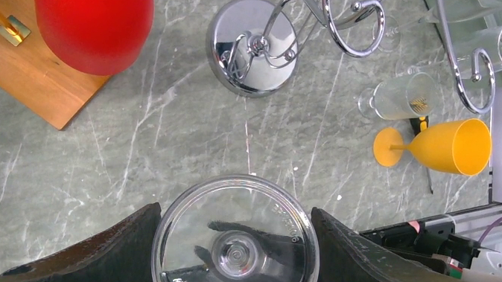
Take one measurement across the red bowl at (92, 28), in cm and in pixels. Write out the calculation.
Actual size ≈ 7.3 cm
Edge pixels: (42, 35), (147, 35)
Size in pixels = 147 - 42 = 105 px
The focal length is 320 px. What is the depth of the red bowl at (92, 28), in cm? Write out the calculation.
Depth = focal length * actual size / size in pixels = 320 * 7.3 / 105 = 22.2 cm
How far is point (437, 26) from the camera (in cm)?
63.1
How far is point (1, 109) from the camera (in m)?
0.39
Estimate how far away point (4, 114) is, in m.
0.39
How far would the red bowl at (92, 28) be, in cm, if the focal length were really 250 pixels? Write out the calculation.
Depth = focal length * actual size / size in pixels = 250 * 7.3 / 105 = 17.4 cm
